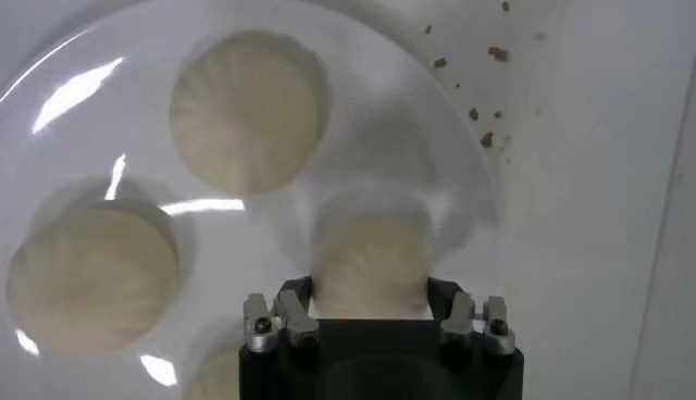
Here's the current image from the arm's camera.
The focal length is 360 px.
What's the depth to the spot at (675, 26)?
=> 0.249 metres
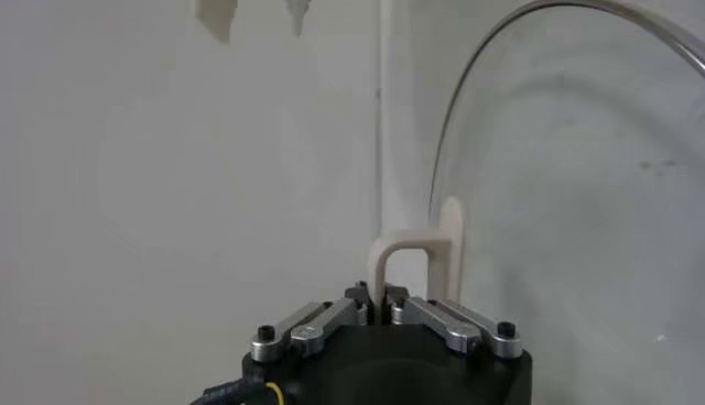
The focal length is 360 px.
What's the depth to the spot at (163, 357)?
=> 0.616 metres
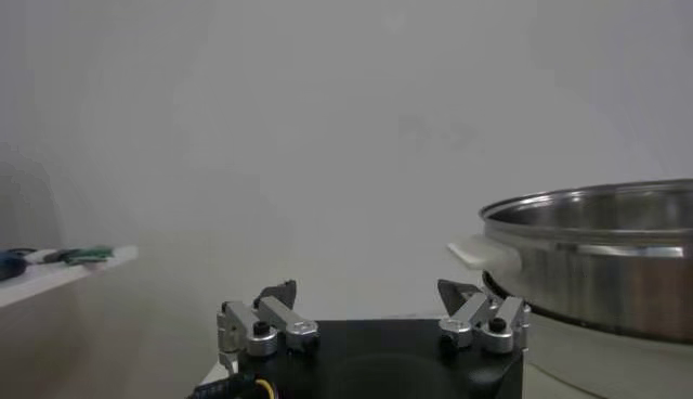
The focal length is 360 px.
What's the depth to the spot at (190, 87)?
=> 0.640 metres
